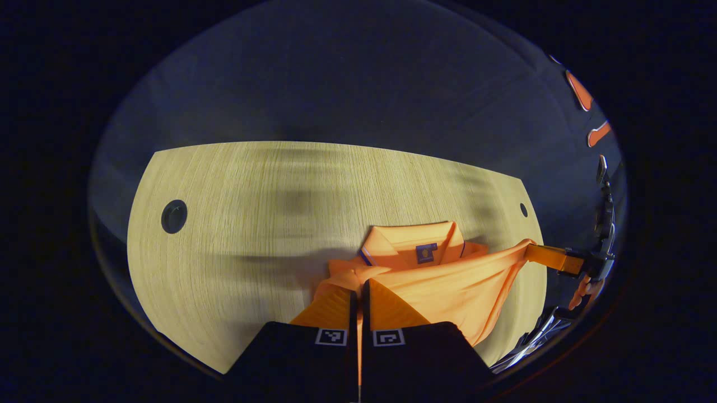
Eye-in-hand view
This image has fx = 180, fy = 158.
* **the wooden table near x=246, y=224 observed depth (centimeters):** 20.3
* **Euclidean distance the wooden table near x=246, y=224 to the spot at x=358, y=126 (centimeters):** 22.6
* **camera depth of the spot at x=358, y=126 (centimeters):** 24.9
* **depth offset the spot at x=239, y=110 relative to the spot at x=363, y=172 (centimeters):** -10.4
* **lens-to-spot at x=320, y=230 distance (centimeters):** 22.7
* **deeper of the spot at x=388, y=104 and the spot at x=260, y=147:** spot at x=260, y=147
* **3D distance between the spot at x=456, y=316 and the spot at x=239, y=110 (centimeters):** 48.5
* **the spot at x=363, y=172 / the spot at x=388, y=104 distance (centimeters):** 12.4
